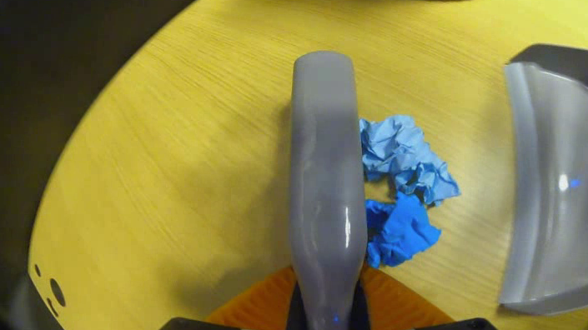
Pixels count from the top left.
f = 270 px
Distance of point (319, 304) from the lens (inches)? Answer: 3.9
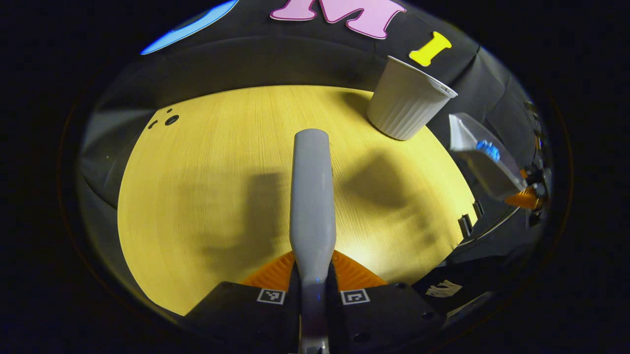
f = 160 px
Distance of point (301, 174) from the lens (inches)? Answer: 4.9
